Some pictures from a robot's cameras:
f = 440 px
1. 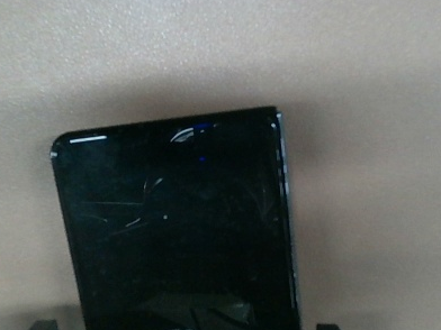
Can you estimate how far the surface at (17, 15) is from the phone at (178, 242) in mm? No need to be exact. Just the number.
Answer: 84
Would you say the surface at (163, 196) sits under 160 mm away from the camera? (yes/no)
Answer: Yes
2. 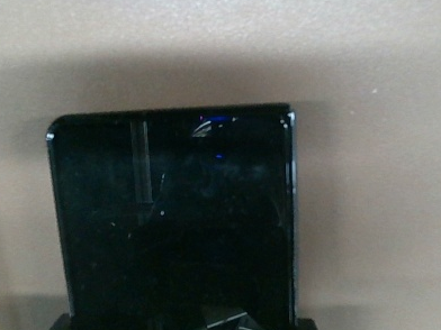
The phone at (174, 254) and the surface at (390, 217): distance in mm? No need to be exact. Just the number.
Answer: 70
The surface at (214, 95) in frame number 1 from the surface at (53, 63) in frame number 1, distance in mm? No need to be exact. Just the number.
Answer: 51
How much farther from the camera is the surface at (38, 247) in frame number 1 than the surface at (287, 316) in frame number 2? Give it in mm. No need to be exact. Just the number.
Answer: 20
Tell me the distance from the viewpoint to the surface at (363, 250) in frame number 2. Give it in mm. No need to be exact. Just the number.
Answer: 143
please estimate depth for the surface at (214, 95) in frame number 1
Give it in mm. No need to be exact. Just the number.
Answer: 138
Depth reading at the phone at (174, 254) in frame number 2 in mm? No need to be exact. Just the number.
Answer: 123
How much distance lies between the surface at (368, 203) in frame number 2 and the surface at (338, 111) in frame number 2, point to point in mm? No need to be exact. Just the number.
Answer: 32
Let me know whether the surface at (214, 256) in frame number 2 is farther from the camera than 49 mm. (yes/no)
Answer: Yes
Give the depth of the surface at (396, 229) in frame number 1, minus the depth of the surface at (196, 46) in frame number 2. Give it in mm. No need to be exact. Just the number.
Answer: 21
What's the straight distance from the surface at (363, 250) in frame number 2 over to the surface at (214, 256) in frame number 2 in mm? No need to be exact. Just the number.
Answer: 53
